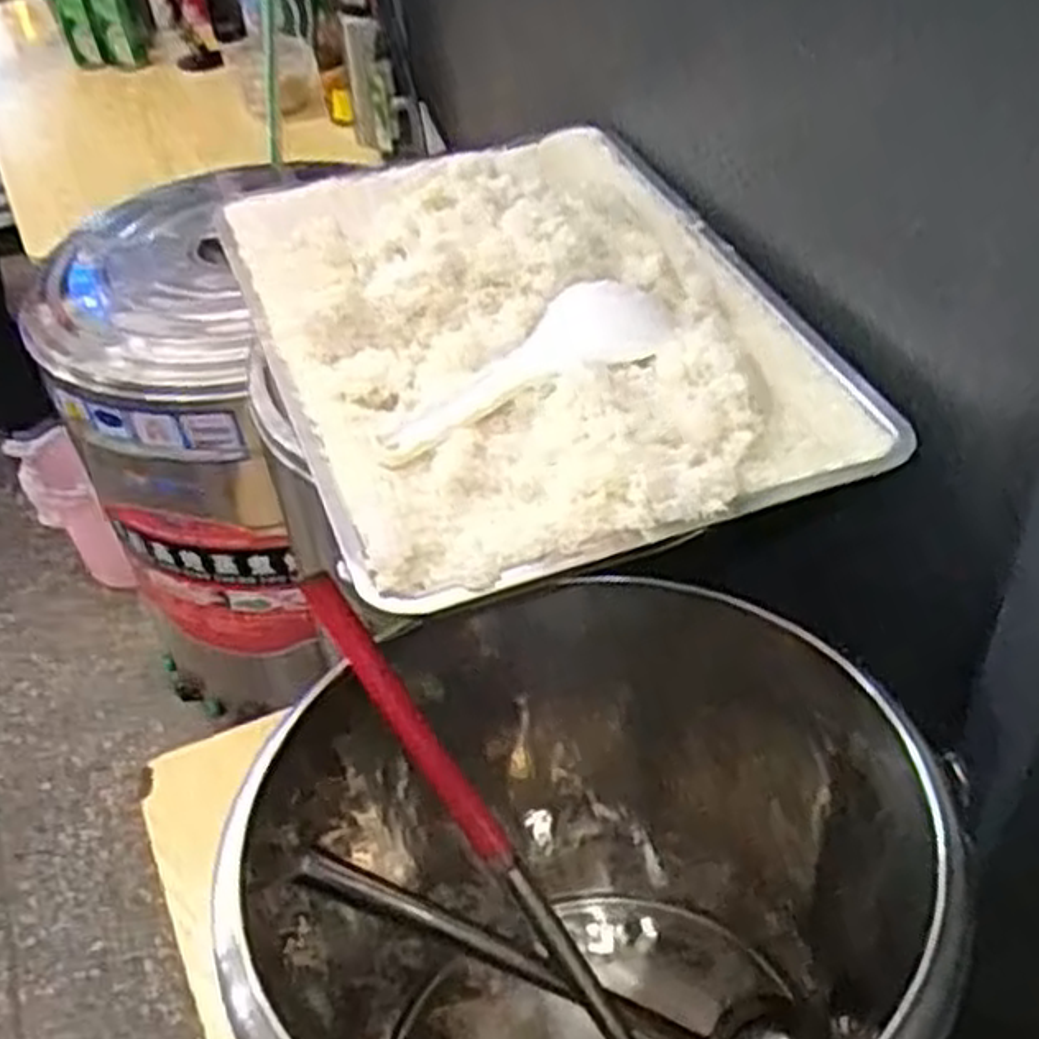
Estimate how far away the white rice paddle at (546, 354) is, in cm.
80.1
